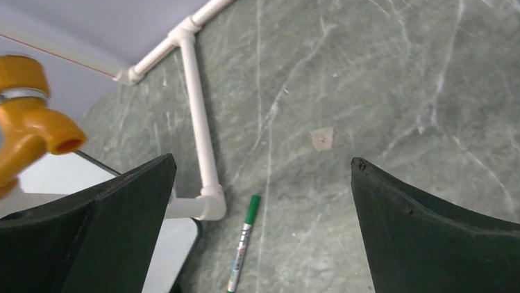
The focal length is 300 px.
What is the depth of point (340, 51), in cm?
42.1
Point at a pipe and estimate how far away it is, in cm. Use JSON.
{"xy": [10, 82], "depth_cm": 18.5}
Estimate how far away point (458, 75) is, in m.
0.331
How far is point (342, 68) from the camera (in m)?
0.412
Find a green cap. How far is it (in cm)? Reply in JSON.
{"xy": [255, 200], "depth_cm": 42.8}
